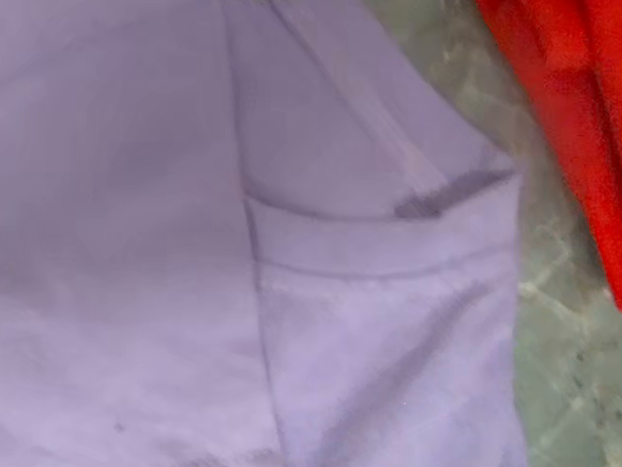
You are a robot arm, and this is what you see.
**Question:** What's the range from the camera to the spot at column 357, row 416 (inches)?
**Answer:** I'd estimate 7.4 inches.

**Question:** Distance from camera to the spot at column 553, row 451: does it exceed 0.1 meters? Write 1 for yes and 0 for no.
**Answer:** 1

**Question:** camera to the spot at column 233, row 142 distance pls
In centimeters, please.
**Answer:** The spot at column 233, row 142 sits about 17.6 centimeters away.

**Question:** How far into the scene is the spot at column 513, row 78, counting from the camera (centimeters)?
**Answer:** The camera is 19.5 centimeters from the spot at column 513, row 78.

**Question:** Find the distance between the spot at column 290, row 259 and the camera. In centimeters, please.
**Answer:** The spot at column 290, row 259 sits about 18.1 centimeters away.

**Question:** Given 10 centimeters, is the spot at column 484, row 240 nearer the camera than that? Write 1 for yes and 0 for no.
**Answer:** 0

